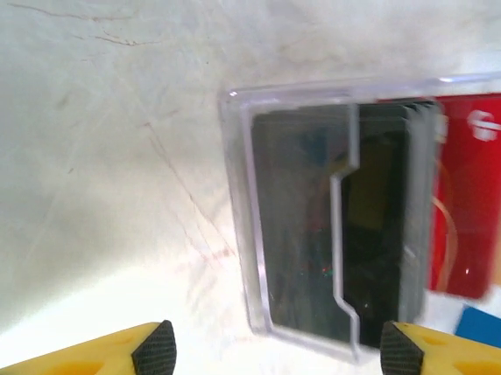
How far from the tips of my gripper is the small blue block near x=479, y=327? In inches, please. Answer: Approx. 11.7 inches
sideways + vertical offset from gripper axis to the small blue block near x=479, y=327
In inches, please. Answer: Right 7.3 inches, down 6.3 inches
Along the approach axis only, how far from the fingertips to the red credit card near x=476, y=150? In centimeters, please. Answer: Approx. 5.8 centimeters
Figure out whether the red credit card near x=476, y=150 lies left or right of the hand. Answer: Right
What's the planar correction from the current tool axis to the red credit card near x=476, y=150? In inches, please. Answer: Right 3.0 inches, up 1.4 inches
